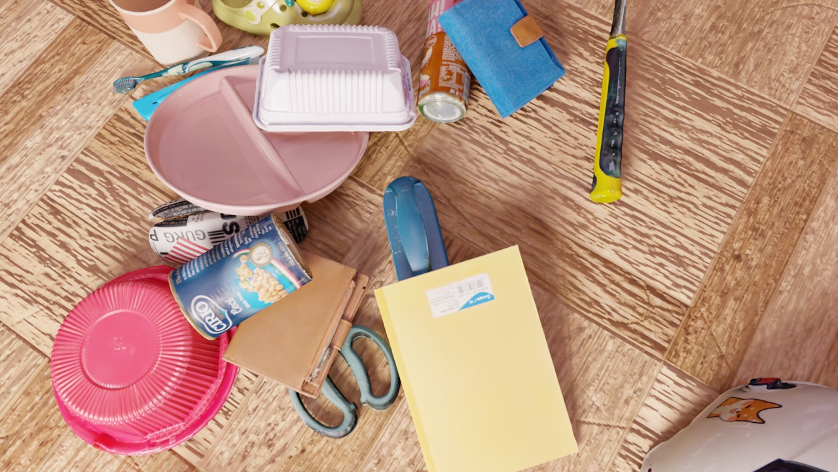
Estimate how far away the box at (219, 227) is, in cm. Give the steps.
Opposite edges: (149, 230), (308, 230)
Actual size ≈ 16.9 cm
Apparent size = 308 - 149 = 159 px
Focal length ≈ 600 px
Distance from the camera = focal length × actual size / apparent size = 600 × 16.9 / 159 = 63.8 cm
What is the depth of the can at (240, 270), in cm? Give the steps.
Opposite edges: (181, 311), (295, 243)
Actual size ≈ 12.5 cm
Apparent size = √((295 - 181)² + (311 - 243)²) = 133 px
Distance from the camera = focal length × actual size / apparent size = 600 × 12.5 / 133 = 56.4 cm
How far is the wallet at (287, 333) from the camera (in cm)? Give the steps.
Opposite edges: (327, 258), (269, 378)
Actual size ≈ 13.2 cm
Apparent size = √((327 - 269)² + (378 - 258)²) = 133 px
Distance from the camera = focal length × actual size / apparent size = 600 × 13.2 / 133 = 59.5 cm
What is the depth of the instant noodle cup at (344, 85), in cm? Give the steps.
Opposite edges: (256, 79), (412, 79)
Actual size ≈ 16.8 cm
Apparent size = 412 - 256 = 156 px
Distance from the camera = focal length × actual size / apparent size = 600 × 16.8 / 156 = 64.6 cm
